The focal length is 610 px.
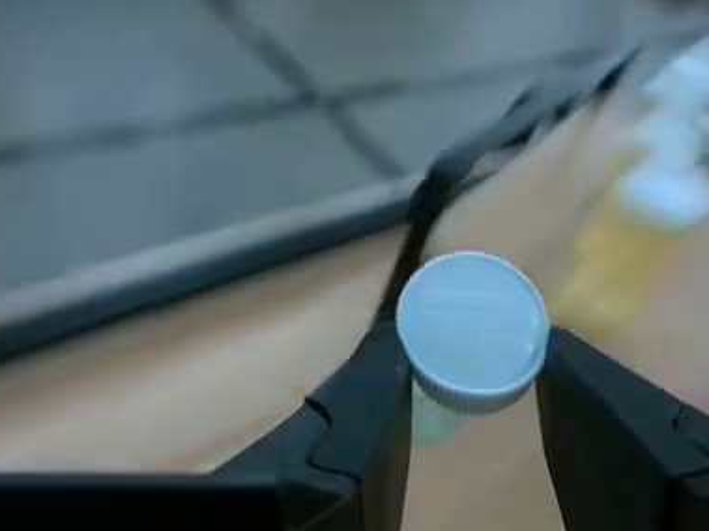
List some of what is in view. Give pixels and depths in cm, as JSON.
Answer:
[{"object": "white cap", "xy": [472, 331], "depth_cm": 9.5}]

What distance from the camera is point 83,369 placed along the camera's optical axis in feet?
1.082

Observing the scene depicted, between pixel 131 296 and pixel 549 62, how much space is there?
304.1 cm

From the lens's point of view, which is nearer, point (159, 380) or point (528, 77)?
point (159, 380)

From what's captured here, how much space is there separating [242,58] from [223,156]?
648 millimetres

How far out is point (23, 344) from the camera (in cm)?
32.3

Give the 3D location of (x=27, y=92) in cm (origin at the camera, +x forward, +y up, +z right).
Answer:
(195.8, 53.0, -98.9)

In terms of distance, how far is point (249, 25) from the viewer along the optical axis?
2.595 m

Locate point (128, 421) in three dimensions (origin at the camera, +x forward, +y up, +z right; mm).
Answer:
(313, -76, -109)

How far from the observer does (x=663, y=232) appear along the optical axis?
0.932 ft

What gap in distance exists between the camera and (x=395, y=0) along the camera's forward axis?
3.132 meters

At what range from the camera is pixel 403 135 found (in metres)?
2.216

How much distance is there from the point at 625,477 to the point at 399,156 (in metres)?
2.086

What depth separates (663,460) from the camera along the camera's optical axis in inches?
2.28

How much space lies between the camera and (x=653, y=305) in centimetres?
44.9

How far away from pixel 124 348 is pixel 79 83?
1.979 m

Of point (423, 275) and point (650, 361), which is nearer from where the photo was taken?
point (423, 275)

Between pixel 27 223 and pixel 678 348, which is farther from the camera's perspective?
pixel 27 223
